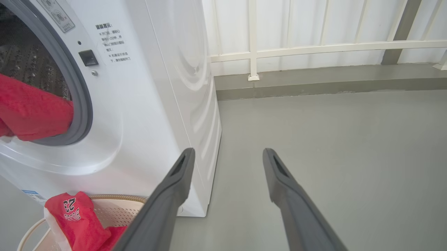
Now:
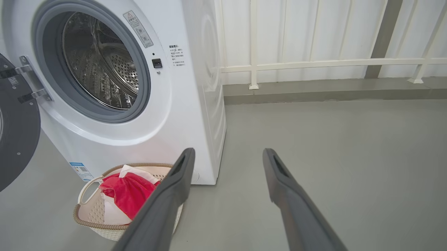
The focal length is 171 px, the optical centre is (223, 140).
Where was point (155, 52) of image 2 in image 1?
[81, 39]
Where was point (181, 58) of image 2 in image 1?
[121, 47]
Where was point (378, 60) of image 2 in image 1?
[399, 43]
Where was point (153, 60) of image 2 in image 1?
[82, 54]
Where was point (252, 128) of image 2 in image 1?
[252, 130]
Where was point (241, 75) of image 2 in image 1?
[239, 63]
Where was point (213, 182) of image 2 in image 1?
[203, 214]
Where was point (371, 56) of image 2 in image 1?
[394, 38]
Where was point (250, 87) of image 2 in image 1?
[249, 78]
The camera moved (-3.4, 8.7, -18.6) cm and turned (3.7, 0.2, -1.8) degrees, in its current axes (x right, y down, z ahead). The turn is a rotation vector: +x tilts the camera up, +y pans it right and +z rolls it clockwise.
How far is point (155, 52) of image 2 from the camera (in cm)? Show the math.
Match in image 1: (81, 39)
Lens distortion: too large to triangulate
Estimated depth ≈ 44.6 cm
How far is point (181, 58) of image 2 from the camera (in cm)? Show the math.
Match in image 1: (121, 47)
Lens distortion: small
Corrected for the turn = (121, 47) rotated by (-3.7, -0.2, 1.8) degrees = (126, 58)
Disparity in x = 126 - 181 = -55 px
Pixels from centre = 126 - 223 = -97 px
Depth = (focal length · move right - pixels from centre · move ahead) / disparity = (171 · (-3.4) - (-97) · (-18.6)) / (-55) = (-581.4 - 1804.2) / (-55) = -2385.6 / (-55) = 43.4 cm
